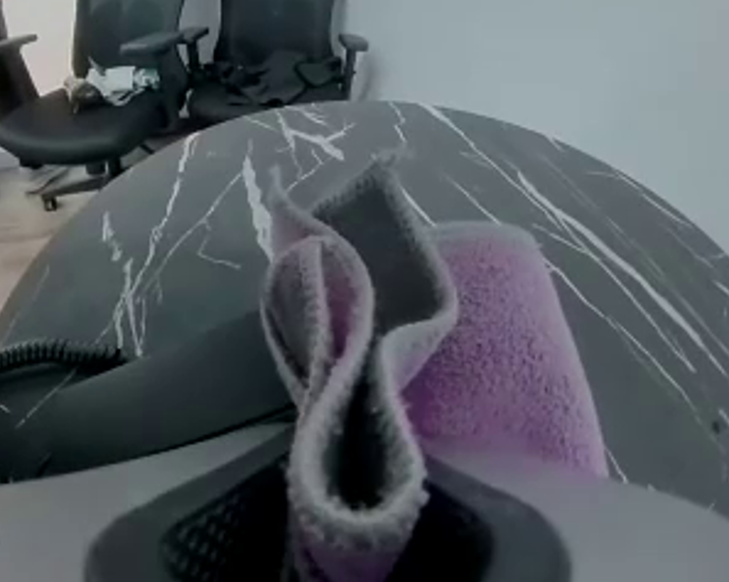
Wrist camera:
Of the two, the point at x=482, y=457 and the point at x=8, y=173, which one is farther back?
(a) the point at x=482, y=457
(b) the point at x=8, y=173
=> (b)
Which of the point at x=585, y=67 or the point at x=111, y=104 is the shorter distance from the camera?
(a) the point at x=111, y=104
(b) the point at x=585, y=67
=> (b)
Please report the distance between the lens and the point at x=87, y=372.
(a) 18.5cm
(b) 36.3cm
=> (a)
what is distance between the point at x=585, y=67 and the point at x=347, y=62
(a) 47.6cm
(b) 27.0cm
(c) 84.2cm
=> (c)
